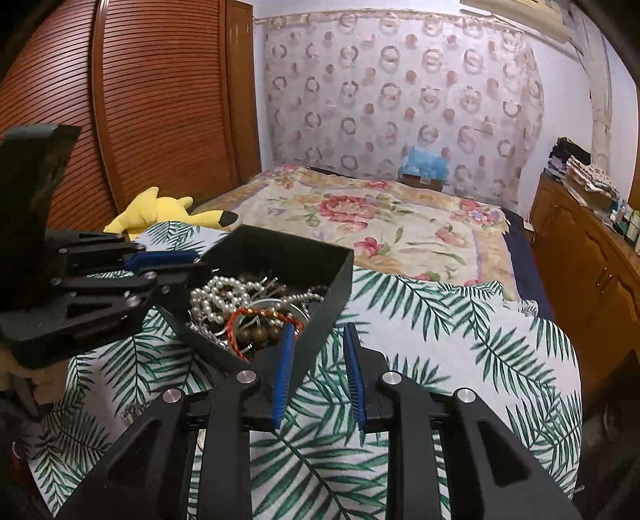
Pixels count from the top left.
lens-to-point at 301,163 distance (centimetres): 212
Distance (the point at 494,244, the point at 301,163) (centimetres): 179
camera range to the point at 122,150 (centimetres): 63
